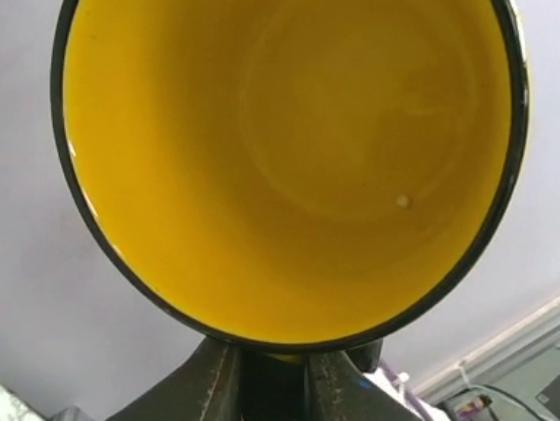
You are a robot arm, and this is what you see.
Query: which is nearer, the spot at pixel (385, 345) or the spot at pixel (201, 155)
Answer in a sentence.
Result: Of the spot at pixel (385, 345) and the spot at pixel (201, 155), the one in front from the camera's view is the spot at pixel (201, 155).
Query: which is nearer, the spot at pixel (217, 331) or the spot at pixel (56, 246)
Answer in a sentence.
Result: Of the spot at pixel (217, 331) and the spot at pixel (56, 246), the one in front from the camera's view is the spot at pixel (217, 331).
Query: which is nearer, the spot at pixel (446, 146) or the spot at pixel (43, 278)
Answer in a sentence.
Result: Of the spot at pixel (446, 146) and the spot at pixel (43, 278), the one in front from the camera's view is the spot at pixel (446, 146).
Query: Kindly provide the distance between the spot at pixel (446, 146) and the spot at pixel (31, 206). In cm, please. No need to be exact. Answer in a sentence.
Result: The segment joining the spot at pixel (446, 146) and the spot at pixel (31, 206) has a length of 59 cm.
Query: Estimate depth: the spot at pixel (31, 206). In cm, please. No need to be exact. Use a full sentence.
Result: The camera's distance to the spot at pixel (31, 206) comes out to 64 cm.
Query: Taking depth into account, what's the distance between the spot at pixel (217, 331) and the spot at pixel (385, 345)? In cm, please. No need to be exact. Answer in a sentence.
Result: From the spot at pixel (217, 331) to the spot at pixel (385, 345) it is 67 cm.
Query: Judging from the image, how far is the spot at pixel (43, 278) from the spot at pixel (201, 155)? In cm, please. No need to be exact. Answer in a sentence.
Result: The distance of the spot at pixel (43, 278) from the spot at pixel (201, 155) is about 59 cm.
